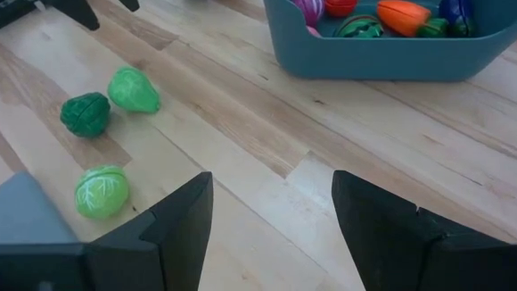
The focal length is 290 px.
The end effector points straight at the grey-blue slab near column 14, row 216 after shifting twenty-four centimetres left and twelve centimetres down.
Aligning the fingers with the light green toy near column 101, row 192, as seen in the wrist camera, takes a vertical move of nine centimetres down.
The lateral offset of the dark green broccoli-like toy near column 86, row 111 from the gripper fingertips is nineteen centimetres left.
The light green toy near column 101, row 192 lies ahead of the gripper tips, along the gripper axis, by thirteen centimetres.
